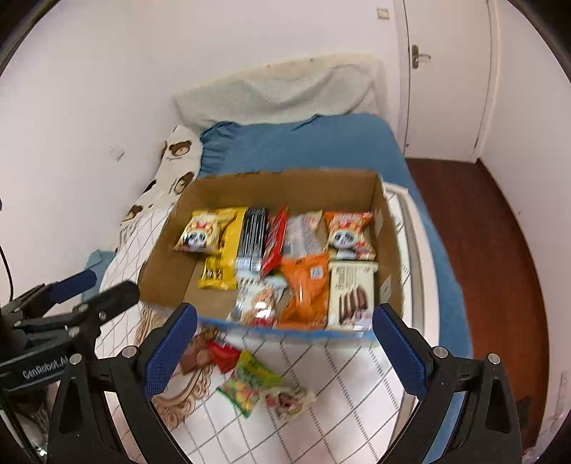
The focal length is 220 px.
What is the Euclidean distance between the cream wafer packet near (352,293) and the white quilt near (343,393) in cm? 15 centimeters.
Which is more close to camera, the cream wafer packet near (352,293) or the longer yellow packet near (223,257)? The cream wafer packet.
What's the depth of point (151,224) in this frame in cm? 50 centimeters.
How far off is the small whitish packet near (289,398) from whoever took this picture in cm? 25 centimeters.
From where the camera stands, is the blue sheet near (303,146) or the red packet near (275,237) closer? The red packet.
